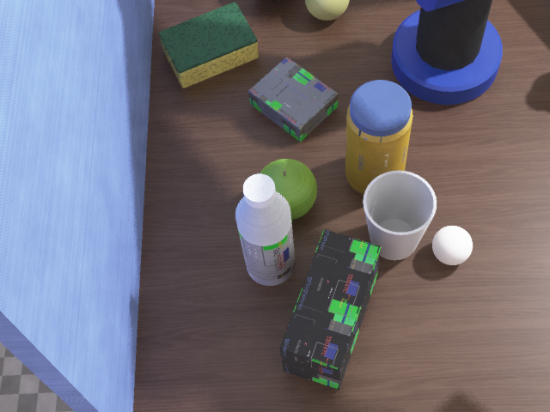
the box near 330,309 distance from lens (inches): 32.9
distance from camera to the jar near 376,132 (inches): 33.7
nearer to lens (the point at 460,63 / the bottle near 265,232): bottle near 265,232
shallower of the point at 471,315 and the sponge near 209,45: point at 471,315
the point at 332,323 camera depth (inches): 32.7
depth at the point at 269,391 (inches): 34.7
